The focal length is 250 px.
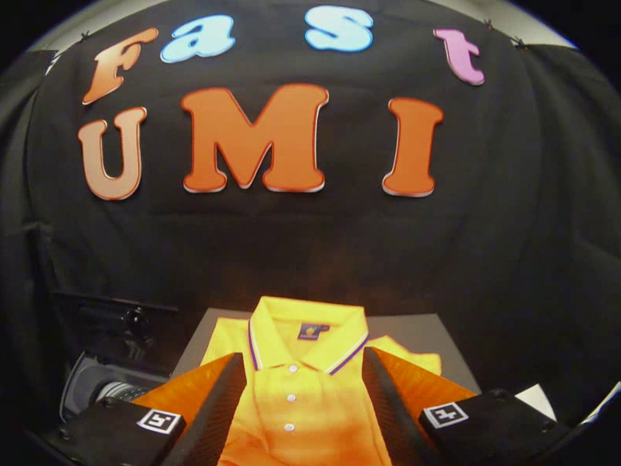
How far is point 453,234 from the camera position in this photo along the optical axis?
0.71 metres

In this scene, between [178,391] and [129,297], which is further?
[129,297]

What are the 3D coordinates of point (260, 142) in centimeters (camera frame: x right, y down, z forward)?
(-12.1, -25.9, 57.7)

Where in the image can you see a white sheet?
[538, 399]

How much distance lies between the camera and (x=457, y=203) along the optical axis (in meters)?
0.67

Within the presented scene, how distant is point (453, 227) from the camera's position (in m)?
0.70

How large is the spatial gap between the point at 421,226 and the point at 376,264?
0.619ft

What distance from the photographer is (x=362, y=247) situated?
2.329 ft

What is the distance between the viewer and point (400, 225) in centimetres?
69.0

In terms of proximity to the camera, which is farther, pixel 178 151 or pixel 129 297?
pixel 129 297

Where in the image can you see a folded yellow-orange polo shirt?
(300, 399)

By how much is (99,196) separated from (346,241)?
81.4cm

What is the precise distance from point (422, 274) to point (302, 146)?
583mm

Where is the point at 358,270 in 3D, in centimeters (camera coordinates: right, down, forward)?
(14.6, 12.9, 74.0)

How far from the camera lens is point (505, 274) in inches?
30.96

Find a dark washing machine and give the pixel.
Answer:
(109, 375)

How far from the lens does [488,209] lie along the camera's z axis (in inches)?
26.61

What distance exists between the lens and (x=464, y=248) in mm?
728

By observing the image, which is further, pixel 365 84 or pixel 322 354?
pixel 365 84

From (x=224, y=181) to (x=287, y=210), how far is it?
18.5 centimetres
